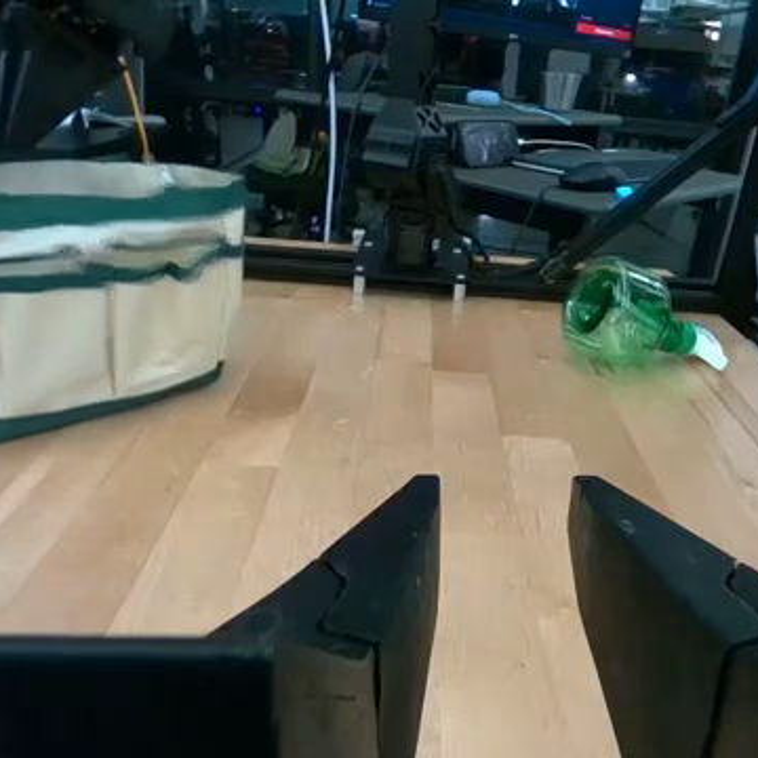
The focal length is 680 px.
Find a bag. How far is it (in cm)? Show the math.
Location: (38, 276)
Opposite edges: (19, 163), (34, 430)
Apparent size = √((34 - 19)² + (430 - 163)²) = 267 px
Actual size ≈ 16.0 cm
Distance from the camera = focal length × actual size / apparent size = 680 × 16.0 / 267 = 40.7 cm
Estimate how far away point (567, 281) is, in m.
0.783
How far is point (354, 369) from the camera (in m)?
0.554
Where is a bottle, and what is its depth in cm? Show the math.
Location: (624, 327)
Opposite edges: (569, 293), (724, 358)
Apparent size = √((724 - 569)² + (358 - 293)²) = 168 px
Actual size ≈ 16.0 cm
Distance from the camera = focal length × actual size / apparent size = 680 × 16.0 / 168 = 64.8 cm
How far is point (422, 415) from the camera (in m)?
0.492
